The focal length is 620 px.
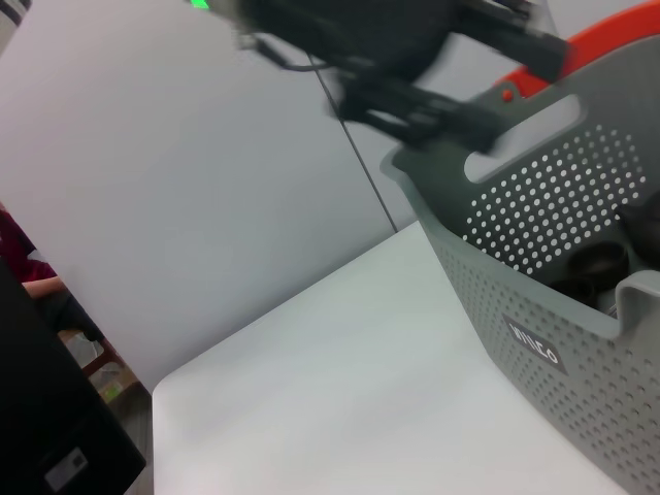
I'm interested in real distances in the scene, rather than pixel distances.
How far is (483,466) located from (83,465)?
1.756 feet

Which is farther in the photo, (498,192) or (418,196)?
(498,192)

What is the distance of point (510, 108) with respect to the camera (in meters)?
0.502

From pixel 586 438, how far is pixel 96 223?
0.576 metres

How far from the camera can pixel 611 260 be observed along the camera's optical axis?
21.36 inches

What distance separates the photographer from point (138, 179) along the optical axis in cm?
72.7

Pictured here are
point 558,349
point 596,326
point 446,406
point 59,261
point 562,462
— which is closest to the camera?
point 596,326

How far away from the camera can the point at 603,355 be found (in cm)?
27.7

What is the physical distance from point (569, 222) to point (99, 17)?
0.518 m

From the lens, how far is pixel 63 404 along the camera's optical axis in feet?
2.415

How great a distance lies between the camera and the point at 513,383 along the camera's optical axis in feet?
1.531

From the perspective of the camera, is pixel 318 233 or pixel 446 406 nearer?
pixel 446 406

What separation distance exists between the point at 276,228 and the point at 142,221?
16.1 cm

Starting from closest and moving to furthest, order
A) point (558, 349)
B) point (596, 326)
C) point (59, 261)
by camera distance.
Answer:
point (596, 326) → point (558, 349) → point (59, 261)

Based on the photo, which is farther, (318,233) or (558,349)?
(318,233)

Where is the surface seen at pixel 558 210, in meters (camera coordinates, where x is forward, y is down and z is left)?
(0.542, -0.035, -0.192)

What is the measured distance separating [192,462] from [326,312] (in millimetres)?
222

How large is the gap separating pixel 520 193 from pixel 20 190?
53.4 centimetres

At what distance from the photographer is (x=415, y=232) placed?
0.798m

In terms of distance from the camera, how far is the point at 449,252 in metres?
0.406

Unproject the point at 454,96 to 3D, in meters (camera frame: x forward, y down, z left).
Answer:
(0.803, -0.199, -0.151)

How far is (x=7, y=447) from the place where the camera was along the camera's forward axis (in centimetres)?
68.3

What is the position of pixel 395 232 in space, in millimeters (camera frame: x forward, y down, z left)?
(835, -25, -79)
